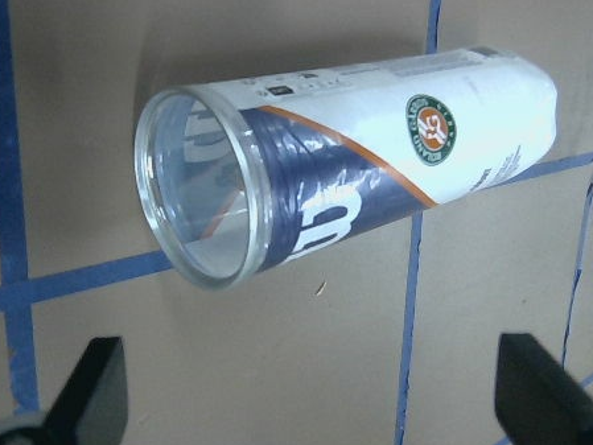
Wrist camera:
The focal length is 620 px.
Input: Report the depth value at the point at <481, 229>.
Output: ~439 millimetres.
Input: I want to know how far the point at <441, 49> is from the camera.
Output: ~362 millimetres.
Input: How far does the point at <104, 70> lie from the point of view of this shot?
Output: ~228 millimetres.
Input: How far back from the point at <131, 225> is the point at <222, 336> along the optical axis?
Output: ~49 millimetres.
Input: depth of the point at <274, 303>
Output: ~318 millimetres.
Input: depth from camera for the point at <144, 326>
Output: ~268 millimetres.
